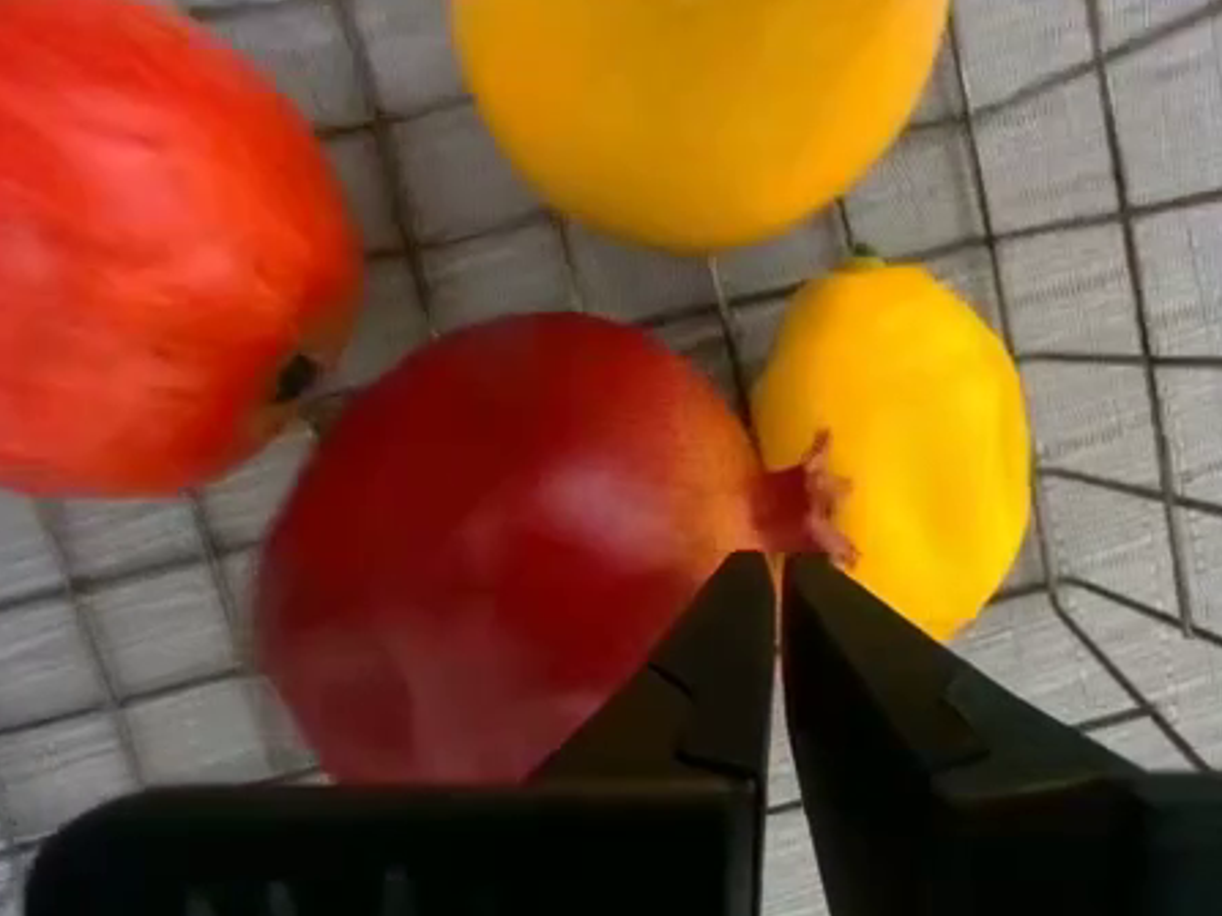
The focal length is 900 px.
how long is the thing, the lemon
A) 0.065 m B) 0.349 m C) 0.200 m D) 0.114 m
A)
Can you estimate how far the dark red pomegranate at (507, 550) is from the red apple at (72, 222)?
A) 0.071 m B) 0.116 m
A)
